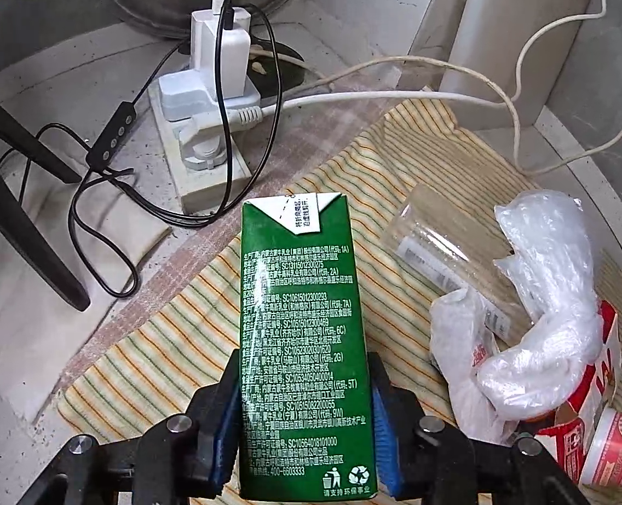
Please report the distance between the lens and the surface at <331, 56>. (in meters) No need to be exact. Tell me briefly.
The surface at <331, 56> sits 0.40 m from the camera.
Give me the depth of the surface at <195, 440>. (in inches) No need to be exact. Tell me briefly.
The distance between the lens and the surface at <195, 440> is 3 in.
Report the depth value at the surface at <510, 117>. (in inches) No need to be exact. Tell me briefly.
Along the camera's viewing axis, the surface at <510, 117> is 16 in out.
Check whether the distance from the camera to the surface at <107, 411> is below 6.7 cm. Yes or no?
no
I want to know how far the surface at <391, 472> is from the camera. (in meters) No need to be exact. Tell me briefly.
The z-distance from the camera to the surface at <391, 472> is 0.06 m.
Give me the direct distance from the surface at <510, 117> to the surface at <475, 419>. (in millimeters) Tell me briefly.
As the crow flies, the surface at <510, 117> to the surface at <475, 419> is 415 mm.
